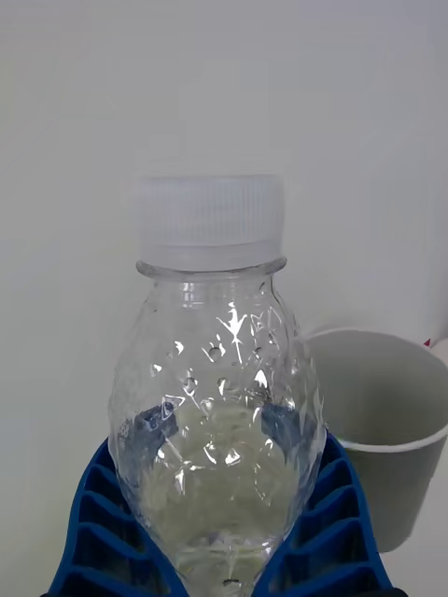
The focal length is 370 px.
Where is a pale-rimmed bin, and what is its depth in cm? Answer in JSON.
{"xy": [384, 410], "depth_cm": 51.0}
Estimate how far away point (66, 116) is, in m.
0.272
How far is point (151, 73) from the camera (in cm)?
30.1
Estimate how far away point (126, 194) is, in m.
0.313
